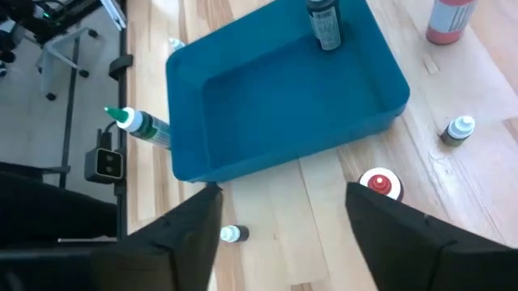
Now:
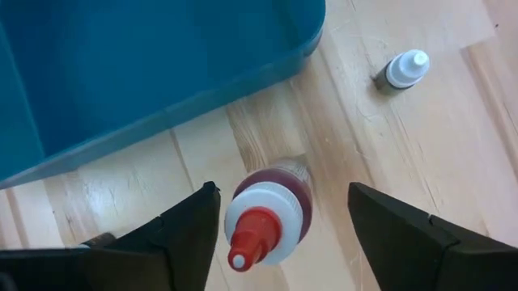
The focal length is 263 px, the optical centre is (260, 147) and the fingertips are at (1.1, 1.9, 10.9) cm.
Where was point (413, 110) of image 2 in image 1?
[470, 155]
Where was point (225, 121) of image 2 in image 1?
[335, 157]
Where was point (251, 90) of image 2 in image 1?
[353, 137]
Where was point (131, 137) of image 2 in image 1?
[270, 162]
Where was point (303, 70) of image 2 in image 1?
[390, 128]
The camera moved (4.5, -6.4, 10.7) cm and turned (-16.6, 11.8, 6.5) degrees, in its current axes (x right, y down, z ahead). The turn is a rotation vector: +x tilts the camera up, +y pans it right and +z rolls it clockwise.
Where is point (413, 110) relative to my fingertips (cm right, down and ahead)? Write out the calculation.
In image 1: (470, 155)
Lens distortion: small
With the camera's turn undone = (470, 155) rotated by (16.6, -11.8, -6.5) degrees = (395, 62)
Parallax in y = 62 - 110 = -48 px
Pixels from centre = 62 - 147 = -85 px
Depth = (focal length * move down - pixels from centre * move ahead) / parallax = (263 * (-6.4) - (-85) * 10.7) / (-48) = (-1683.2 - (-909.5)) / (-48) = -773.7 / (-48) = 16.1 cm
Right of the camera = (x - centre x) * depth / focal length = (413 - 260) * 16.1 / 263 = 9.4 cm
Down from the camera = (y - centre y) * depth / focal length = (110 - 147) * 16.1 / 263 = -2.3 cm
Offset = (right, down, depth) - fingertips = (9.4, -2.3, 16.1) - (1.1, 1.9, 10.9) = (8.3, -4.2, 5.2) cm
Between the fingers? no
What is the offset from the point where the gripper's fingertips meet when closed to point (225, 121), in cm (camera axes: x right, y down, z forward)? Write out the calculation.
In image 1: (335, 157)
Lens distortion: small
With the camera's turn undone = (335, 157) rotated by (16.6, -11.8, -6.5) degrees = (277, 75)
Parallax in x = 277 - 225 = 52 px
Pixels from centre = 277 - 260 = 17 px
Depth = (focal length * move right - pixels from centre * move ahead) / parallax = (263 * 4.5 - 17 * 10.7) / 52 = (1183.5 - 181.9) / 52 = 1001.6 / 52 = 19.3 cm
Right of the camera = (x - centre x) * depth / focal length = (225 - 260) * 19.3 / 263 = -2.6 cm
Down from the camera = (y - centre y) * depth / focal length = (121 - 147) * 19.3 / 263 = -1.9 cm
Offset = (right, down, depth) - fingertips = (-2.6, -1.9, 19.3) - (1.1, 1.9, 10.9) = (-3.7, -3.8, 8.4) cm
Between the fingers? no
